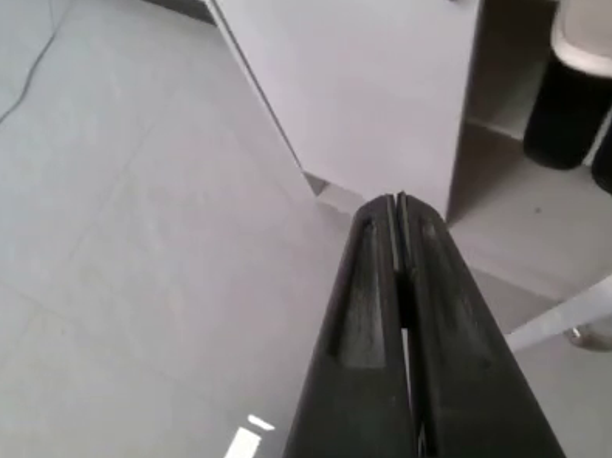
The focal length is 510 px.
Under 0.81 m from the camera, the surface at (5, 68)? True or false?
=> False.
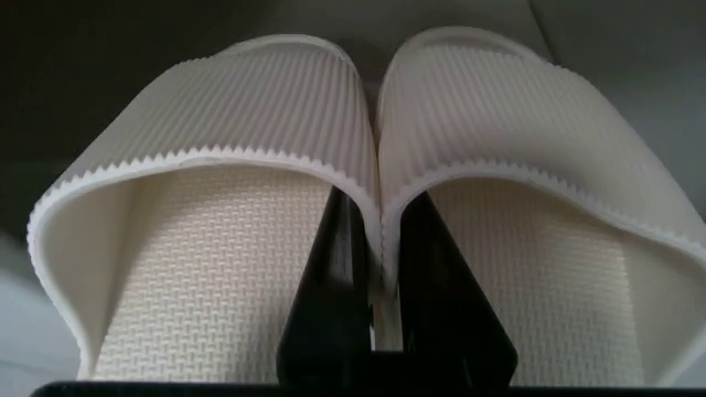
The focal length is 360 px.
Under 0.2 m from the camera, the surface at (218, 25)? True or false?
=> False.
